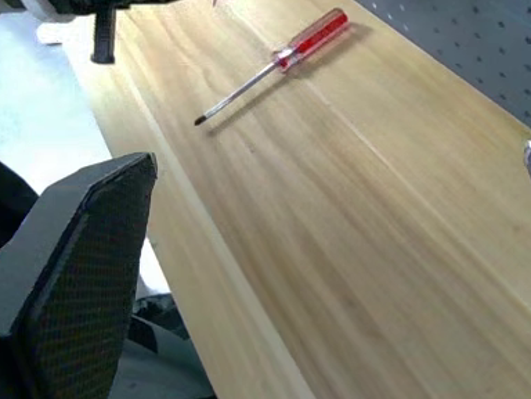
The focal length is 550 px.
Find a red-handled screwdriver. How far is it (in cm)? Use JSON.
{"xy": [329, 27], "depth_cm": 53.5}
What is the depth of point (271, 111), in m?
0.494
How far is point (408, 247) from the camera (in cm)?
37.2
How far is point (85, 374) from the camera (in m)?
0.070
